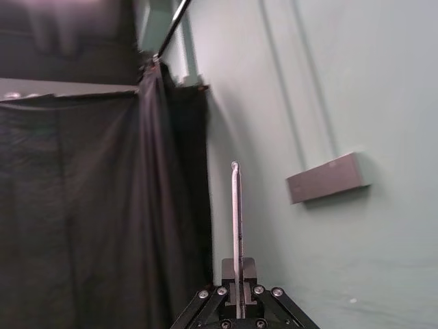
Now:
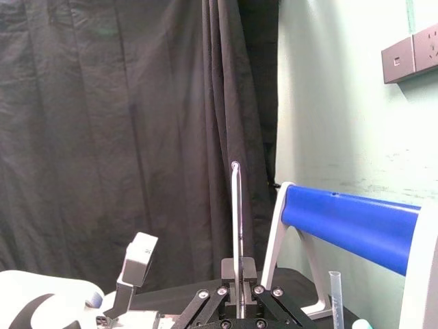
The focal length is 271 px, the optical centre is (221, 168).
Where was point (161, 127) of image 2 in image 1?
[98, 239]
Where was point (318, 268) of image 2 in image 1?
out of view
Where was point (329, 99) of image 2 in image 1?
[254, 207]
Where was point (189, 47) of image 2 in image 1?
[128, 162]
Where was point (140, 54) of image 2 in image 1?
[80, 169]
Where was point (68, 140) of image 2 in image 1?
out of view
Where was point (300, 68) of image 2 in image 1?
[228, 178]
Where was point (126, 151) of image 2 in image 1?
[58, 268]
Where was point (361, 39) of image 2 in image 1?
[271, 164]
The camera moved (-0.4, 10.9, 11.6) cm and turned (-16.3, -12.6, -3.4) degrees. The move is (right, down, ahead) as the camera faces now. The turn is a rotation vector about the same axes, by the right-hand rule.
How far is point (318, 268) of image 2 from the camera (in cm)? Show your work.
Match in image 1: out of view, so can't triangulate
Depth: about 52.3 cm
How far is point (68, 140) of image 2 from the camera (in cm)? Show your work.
Match in image 1: out of view, so can't triangulate
Depth: about 115.1 cm
